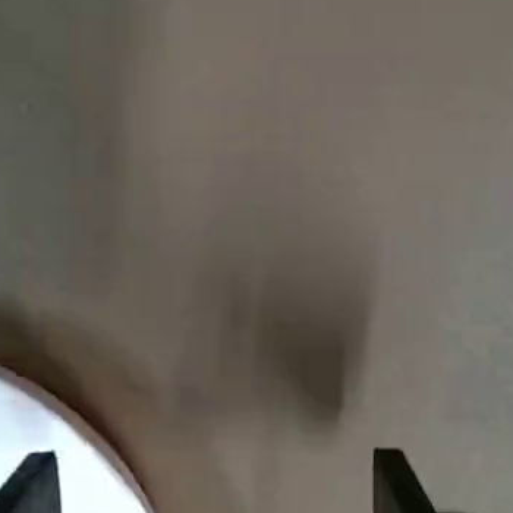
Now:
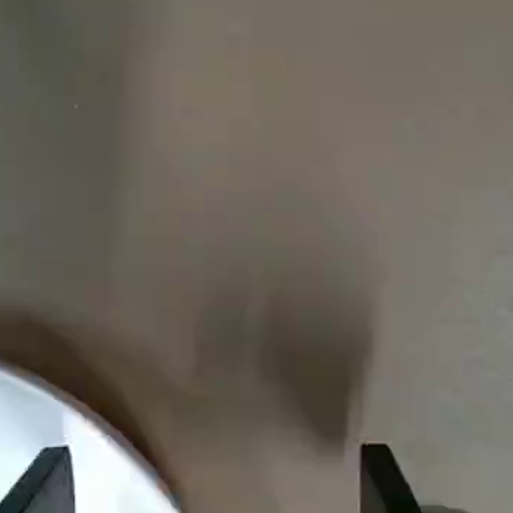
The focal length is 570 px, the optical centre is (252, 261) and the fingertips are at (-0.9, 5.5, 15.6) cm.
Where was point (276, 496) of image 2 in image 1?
[258, 489]
